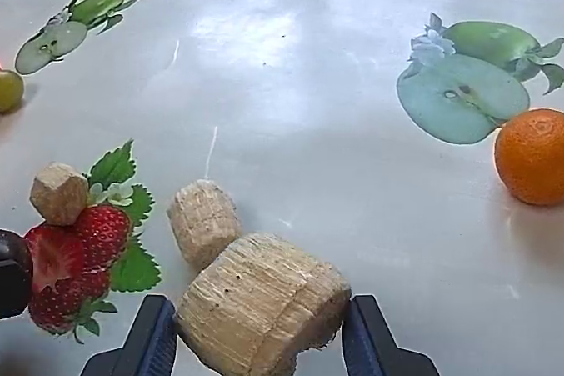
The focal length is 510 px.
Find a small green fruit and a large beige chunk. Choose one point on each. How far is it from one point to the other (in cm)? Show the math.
Small green fruit: at (3, 87), depth ≈ 27.8 cm
Large beige chunk: at (263, 304), depth ≈ 10.6 cm
Offset in the image plane ≈ 17.3 cm
Depth offset = 27.8 - 10.6 = 17.2 cm
Total distance = √(offset in the image plane² + depth offset²) = √(17.3² + 17.2²) = 24.4 cm
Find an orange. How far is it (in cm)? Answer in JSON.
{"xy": [541, 154], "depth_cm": 15.5}
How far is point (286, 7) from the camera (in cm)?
28.5
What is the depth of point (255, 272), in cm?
11.2
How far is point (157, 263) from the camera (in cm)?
19.3
